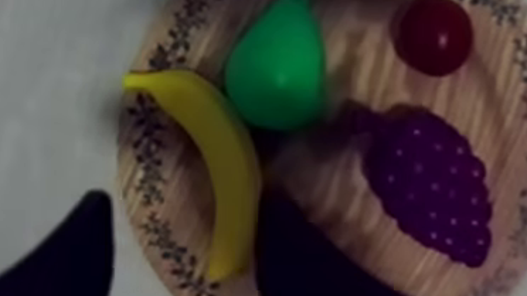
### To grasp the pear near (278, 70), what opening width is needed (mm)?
58 millimeters

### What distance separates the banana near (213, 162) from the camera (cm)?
34.1 centimeters

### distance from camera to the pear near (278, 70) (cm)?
31.9 centimeters

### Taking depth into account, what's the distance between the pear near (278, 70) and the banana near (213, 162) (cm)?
7.1 centimeters

